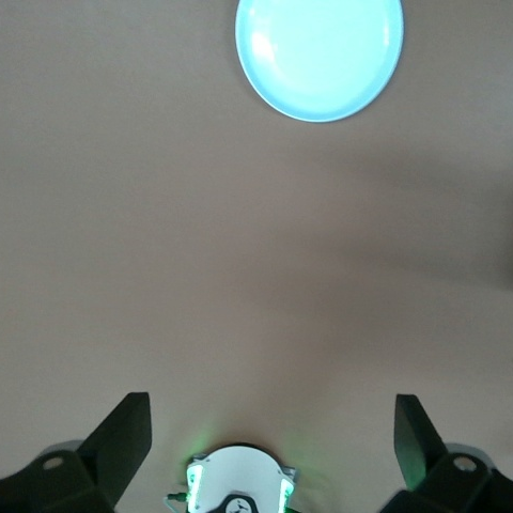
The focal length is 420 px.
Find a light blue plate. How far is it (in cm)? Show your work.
Pixel: (317, 58)
Edge pixels: (241, 60), (397, 60)
Apparent size = 397 - 241 = 156 px
Physical size ≈ 17.8 cm
Depth = focal length · physical size / apparent size = 420 · 17.8 / 156 = 47.9 cm
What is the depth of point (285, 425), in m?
0.70
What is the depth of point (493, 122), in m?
0.51
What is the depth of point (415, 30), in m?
0.47
